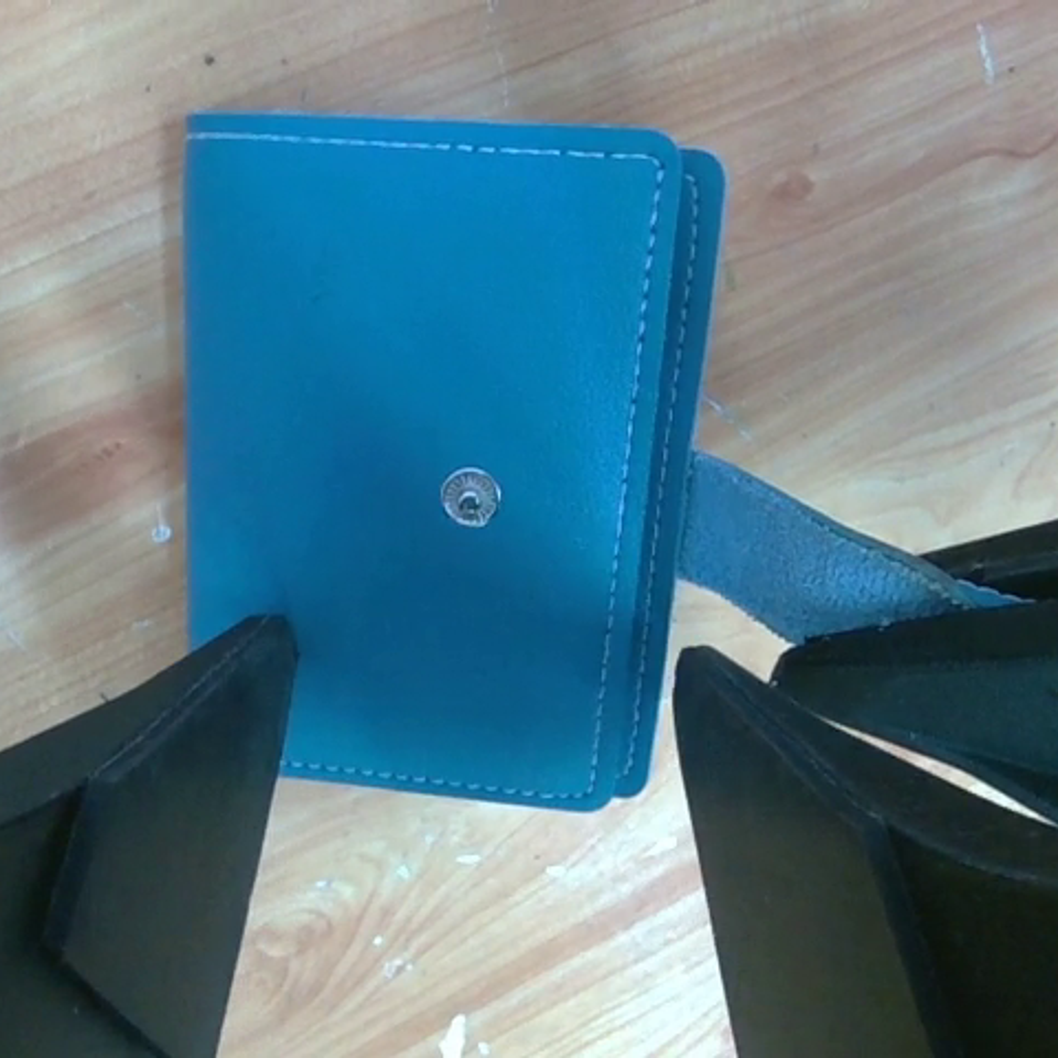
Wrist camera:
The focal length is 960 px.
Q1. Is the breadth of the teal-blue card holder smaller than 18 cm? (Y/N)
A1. Y

